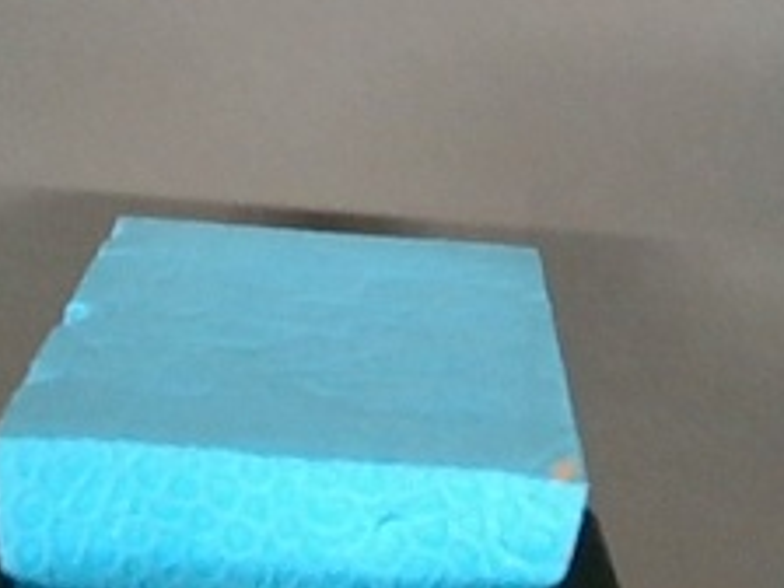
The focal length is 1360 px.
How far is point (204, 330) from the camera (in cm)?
16.0
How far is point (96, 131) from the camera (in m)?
0.220
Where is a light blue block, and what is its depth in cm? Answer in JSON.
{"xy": [288, 453], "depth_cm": 13.4}
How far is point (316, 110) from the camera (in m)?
0.220
